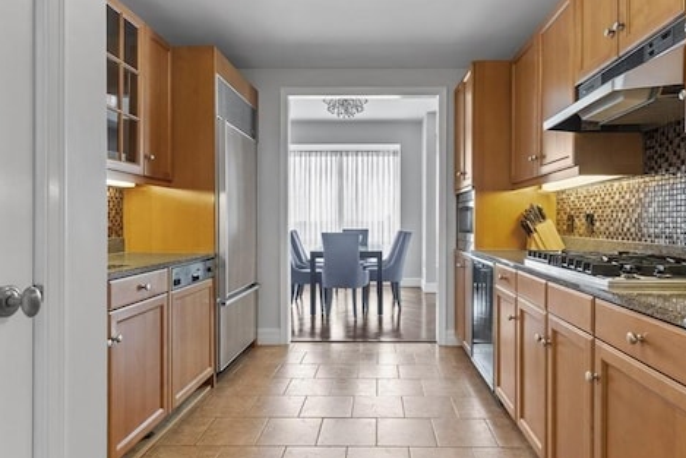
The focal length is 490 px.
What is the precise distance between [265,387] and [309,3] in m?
2.44

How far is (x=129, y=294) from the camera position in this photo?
2.15 metres

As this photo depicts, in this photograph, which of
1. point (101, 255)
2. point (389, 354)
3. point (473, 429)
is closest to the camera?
point (101, 255)

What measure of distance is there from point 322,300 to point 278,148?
2.16 meters

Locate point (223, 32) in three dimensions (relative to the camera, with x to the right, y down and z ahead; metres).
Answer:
(-0.85, -1.41, 3.55)

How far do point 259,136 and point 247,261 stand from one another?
1.13m

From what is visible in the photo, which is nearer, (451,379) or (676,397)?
(676,397)

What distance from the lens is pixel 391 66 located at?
4159 millimetres

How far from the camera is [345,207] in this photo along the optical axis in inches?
322

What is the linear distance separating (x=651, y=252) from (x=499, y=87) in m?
1.71

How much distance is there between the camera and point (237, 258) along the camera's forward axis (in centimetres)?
360

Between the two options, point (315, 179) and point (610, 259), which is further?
point (315, 179)

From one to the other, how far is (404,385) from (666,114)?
212 centimetres

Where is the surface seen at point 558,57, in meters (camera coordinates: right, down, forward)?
(1.14, -0.91, 2.52)

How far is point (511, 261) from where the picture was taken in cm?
245

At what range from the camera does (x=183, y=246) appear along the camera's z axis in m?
3.27

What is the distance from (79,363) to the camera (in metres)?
1.04

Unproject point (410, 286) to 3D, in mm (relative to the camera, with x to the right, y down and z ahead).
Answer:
(1129, 945, 8029)

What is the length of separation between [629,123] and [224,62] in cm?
256

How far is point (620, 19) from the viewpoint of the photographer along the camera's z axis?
185 centimetres

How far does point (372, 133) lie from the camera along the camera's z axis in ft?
26.2

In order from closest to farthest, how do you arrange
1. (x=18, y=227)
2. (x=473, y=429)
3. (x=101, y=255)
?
(x=18, y=227) → (x=101, y=255) → (x=473, y=429)

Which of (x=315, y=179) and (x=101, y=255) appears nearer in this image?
(x=101, y=255)
